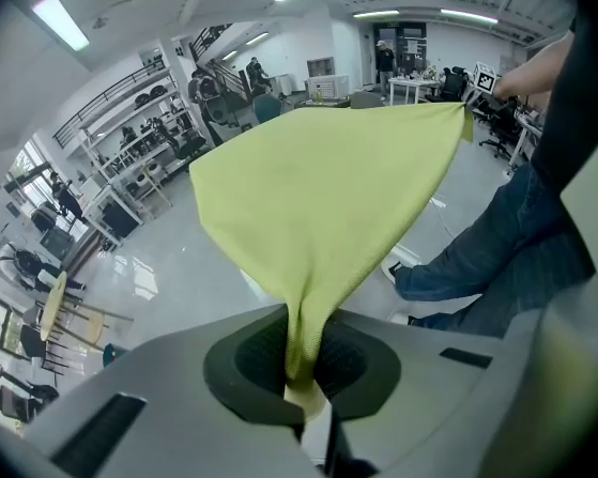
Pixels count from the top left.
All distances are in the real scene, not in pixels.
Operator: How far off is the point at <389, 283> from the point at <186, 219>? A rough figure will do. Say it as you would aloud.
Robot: two hundred fifty-nine centimetres
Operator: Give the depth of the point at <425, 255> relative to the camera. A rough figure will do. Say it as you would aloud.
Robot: one hundred twenty-two centimetres
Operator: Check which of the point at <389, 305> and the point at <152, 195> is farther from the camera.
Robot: the point at <152, 195>
